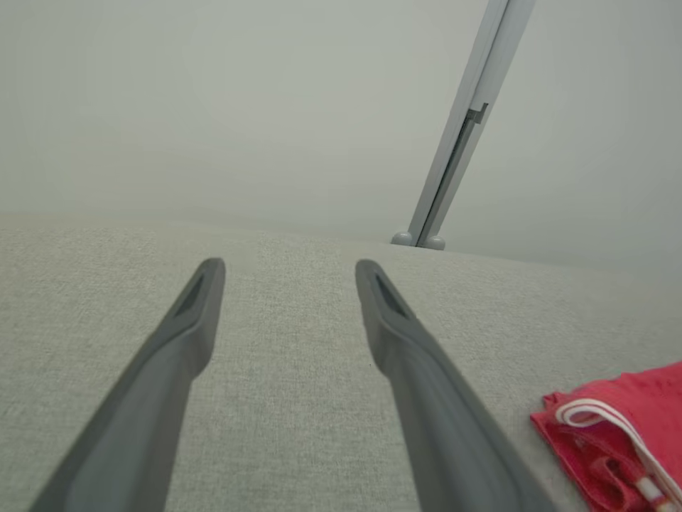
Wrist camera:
Work out how far the spot at pixel <445, 173> is from the camera's viewpoint. I need it in inches. -> 27.1 inches
Work out how far the spot at pixel <504, 382> is from the camera's viewpoint. I need it in inches. -> 10.1 inches
Work out how far the spot at pixel <286, 347> is from the camera's viewpoint. I need it in inches. -> 9.5 inches
Work out how far the spot at pixel <545, 50> is from the camera's viewpoint. I need it in inches. -> 22.5 inches
